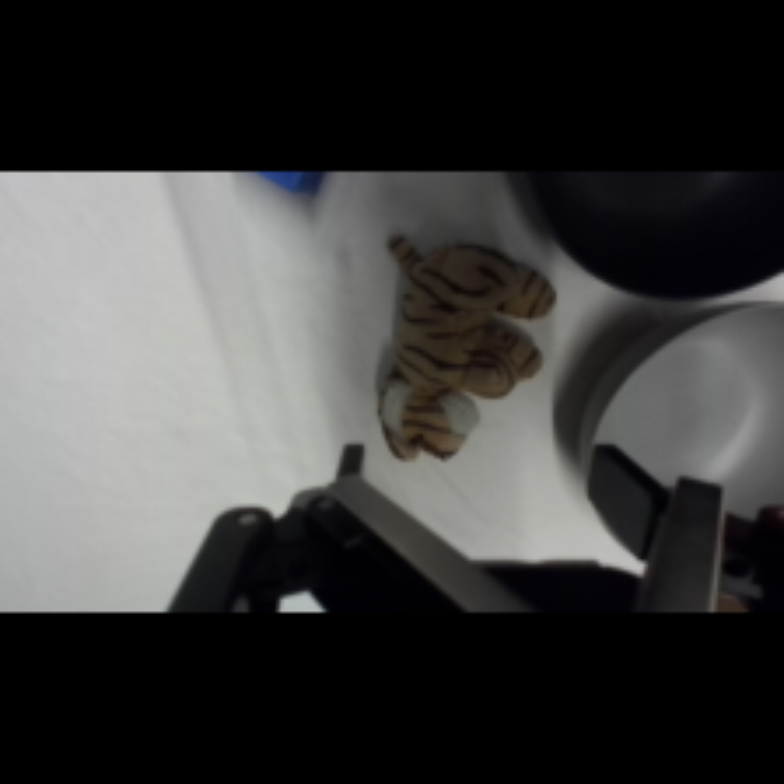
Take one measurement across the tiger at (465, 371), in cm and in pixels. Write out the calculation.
Actual span ≈ 12.4 cm
Edges: (460, 446), (474, 247)
Apparent span = √((474 − 460)² + (446 − 247)²) = 199 px
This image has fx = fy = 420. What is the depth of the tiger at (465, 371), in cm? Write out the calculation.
Distance from the camera = focal length × actual span ÷ apparent span = 420 × 12.4 ÷ 199 = 26.2 cm
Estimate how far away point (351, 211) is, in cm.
26.2
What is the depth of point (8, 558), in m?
0.363
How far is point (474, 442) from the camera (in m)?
0.316
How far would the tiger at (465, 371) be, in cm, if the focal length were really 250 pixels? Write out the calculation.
Distance from the camera = focal length × actual span ÷ apparent span = 250 × 12.4 ÷ 199 = 15.6 cm
